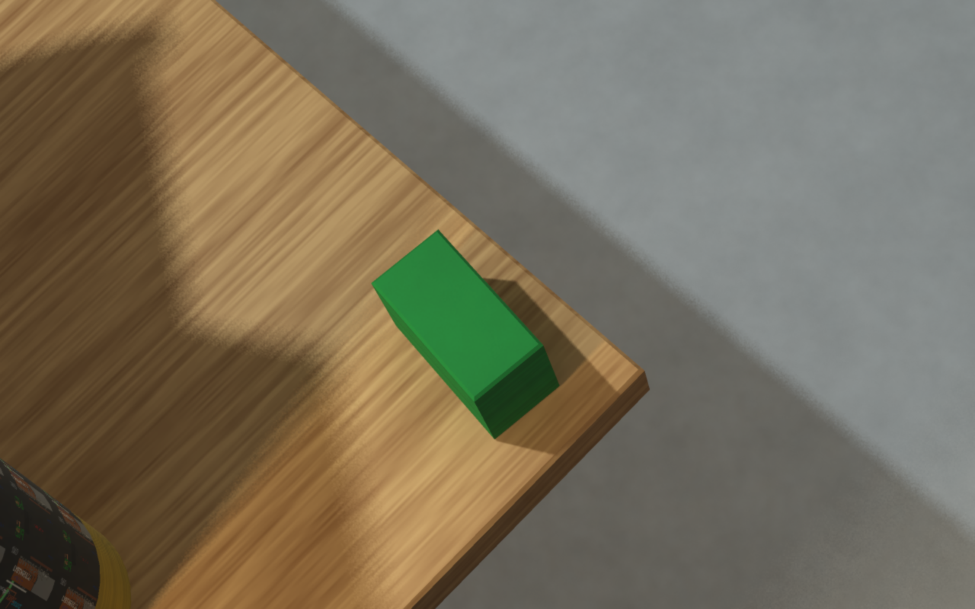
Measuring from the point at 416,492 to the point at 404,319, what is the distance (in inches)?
3.29

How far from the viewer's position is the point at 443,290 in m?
0.835

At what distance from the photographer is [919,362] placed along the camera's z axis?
67.95 inches

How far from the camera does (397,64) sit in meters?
1.943

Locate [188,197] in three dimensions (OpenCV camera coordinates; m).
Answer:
(-0.149, -0.053, 0.940)

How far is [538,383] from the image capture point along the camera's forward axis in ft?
2.777

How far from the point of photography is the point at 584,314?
180.1 cm

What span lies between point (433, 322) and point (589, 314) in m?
0.977

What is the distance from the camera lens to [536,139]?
1.882 metres

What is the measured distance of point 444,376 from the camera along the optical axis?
2.806 feet

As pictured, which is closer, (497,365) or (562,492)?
(497,365)

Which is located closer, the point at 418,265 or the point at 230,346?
the point at 418,265

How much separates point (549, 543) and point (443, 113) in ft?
1.525

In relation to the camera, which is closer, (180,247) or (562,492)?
(180,247)

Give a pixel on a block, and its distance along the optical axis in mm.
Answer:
(467, 333), 825 mm

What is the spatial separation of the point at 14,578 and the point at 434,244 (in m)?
0.234

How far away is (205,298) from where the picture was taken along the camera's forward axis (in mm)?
916

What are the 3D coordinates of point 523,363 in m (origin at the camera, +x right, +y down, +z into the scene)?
(0.016, 0.026, 0.819)
